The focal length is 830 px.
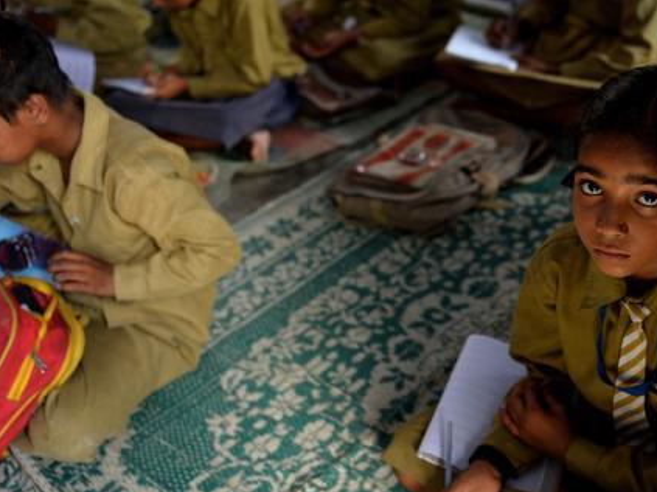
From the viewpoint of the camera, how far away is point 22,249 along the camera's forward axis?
2.15m

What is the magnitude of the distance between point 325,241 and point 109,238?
905 mm

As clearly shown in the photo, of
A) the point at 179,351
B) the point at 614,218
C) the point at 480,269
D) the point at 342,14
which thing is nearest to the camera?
the point at 614,218

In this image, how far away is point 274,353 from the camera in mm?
2347

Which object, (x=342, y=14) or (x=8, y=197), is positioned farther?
(x=342, y=14)

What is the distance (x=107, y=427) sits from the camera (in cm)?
203

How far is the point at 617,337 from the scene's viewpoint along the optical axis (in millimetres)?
1519

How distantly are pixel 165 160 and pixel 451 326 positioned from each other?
3.09 ft

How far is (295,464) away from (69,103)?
100 cm

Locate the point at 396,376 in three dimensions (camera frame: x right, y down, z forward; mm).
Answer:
(185, 352, 2238)

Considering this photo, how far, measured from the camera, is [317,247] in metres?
2.76

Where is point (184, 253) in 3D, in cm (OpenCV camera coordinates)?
(-34, 2, 200)

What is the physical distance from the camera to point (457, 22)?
3726 millimetres

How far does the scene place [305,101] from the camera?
3583mm

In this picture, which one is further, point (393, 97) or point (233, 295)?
point (393, 97)

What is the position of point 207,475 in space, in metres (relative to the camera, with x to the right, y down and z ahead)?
(-0.29, 0.55, 2.00)

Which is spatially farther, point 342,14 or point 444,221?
point 342,14

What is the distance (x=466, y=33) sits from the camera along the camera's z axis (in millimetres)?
3455

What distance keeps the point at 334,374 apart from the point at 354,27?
6.67ft

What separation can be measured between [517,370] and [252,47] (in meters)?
1.70

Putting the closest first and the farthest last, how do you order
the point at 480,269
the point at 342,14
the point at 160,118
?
1. the point at 480,269
2. the point at 160,118
3. the point at 342,14

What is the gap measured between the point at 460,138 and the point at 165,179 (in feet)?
4.81

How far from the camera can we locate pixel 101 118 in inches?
78.5
